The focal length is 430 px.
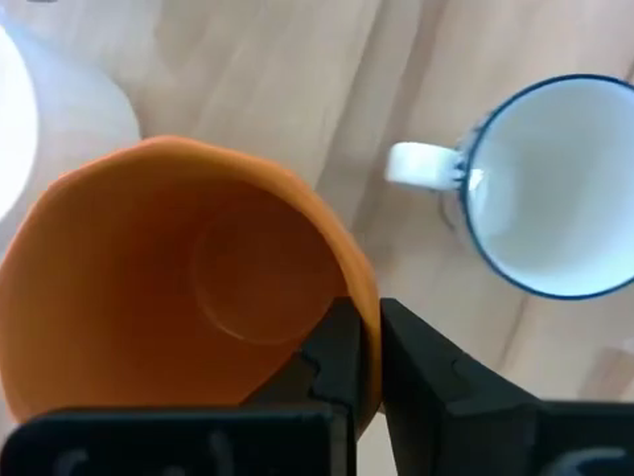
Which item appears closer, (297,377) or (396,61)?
(297,377)

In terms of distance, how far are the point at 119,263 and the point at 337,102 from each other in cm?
13.5

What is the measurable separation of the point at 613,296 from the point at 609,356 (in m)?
0.04

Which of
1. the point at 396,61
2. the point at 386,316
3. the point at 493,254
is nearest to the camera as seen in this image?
the point at 386,316

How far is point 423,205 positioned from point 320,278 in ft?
0.44

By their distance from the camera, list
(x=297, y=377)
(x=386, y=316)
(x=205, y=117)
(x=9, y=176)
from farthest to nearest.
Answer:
(x=205, y=117) > (x=9, y=176) > (x=386, y=316) > (x=297, y=377)

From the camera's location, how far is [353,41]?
0.701ft

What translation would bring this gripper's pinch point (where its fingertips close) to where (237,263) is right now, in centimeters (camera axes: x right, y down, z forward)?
(-4.2, -1.0, 5.3)

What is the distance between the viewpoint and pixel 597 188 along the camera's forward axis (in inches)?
7.01

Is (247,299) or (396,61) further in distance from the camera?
(396,61)

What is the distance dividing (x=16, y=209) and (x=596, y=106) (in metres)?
0.21

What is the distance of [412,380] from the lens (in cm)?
6.9

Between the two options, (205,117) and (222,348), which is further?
(205,117)

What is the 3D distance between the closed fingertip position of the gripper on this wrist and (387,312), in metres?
0.01

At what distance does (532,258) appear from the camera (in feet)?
0.56

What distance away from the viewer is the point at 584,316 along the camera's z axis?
0.882 ft

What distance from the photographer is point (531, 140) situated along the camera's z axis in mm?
166

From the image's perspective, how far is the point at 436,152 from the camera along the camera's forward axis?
167mm

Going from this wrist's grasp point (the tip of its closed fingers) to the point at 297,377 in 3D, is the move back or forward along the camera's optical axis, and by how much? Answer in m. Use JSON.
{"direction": "back", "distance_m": 0.044}

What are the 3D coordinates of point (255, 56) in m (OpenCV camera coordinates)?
(-0.031, -0.091, 0.216)

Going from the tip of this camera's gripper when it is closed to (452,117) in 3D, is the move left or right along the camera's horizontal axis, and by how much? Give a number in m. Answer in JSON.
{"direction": "right", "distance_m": 0.070}

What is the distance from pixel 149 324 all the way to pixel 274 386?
95 mm

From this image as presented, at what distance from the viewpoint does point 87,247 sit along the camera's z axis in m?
0.12

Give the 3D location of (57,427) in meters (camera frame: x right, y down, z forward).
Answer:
(-0.021, 0.016, 0.035)

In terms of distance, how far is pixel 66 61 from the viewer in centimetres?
16.7

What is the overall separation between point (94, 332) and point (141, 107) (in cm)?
13.8

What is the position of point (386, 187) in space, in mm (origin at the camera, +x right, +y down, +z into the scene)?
(43, -32, 266)
